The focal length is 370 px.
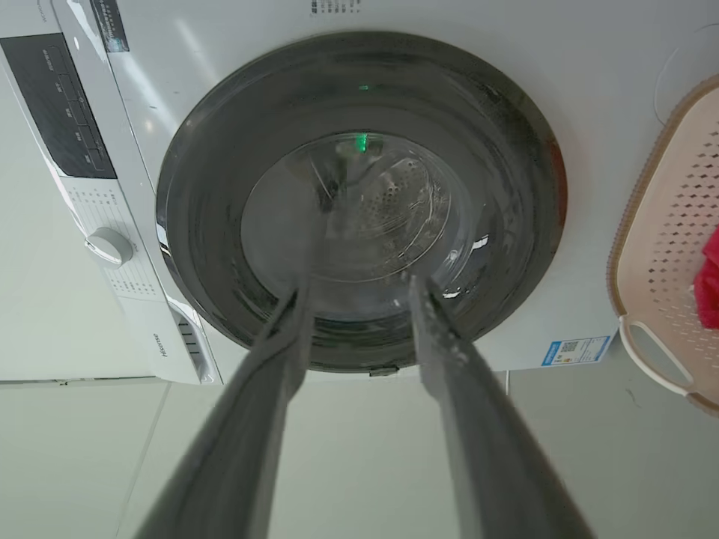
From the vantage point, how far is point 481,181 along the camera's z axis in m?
0.426

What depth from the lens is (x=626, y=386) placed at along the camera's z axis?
2.244 feet

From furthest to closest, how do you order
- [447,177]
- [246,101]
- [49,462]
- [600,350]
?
[49,462]
[600,350]
[447,177]
[246,101]

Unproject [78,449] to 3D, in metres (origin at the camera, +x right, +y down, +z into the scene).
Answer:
(-0.979, 0.628, 1.239)

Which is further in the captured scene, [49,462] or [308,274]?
[49,462]

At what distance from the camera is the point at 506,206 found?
438mm

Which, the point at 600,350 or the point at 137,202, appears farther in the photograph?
the point at 600,350

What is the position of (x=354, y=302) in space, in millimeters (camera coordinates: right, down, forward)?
(-9, 52, 588)

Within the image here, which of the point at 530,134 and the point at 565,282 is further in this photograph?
the point at 565,282

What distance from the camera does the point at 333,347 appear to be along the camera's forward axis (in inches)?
23.35

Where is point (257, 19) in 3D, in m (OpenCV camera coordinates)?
(-0.097, -0.237, 0.338)

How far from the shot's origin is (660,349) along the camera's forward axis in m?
0.440

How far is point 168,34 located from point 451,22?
10.69 inches

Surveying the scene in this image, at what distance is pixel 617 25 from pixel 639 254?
0.920ft

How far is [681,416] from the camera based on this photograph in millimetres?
565

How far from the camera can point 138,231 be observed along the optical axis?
48.0 cm

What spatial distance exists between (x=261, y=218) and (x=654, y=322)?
520 millimetres

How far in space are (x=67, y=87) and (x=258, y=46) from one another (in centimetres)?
21.5

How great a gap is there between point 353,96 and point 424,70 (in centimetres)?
6.8

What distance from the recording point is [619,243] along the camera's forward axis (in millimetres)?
480

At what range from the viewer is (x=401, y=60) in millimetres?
321

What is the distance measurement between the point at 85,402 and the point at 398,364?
4.559 ft

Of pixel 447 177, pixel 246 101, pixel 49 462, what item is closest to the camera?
pixel 246 101
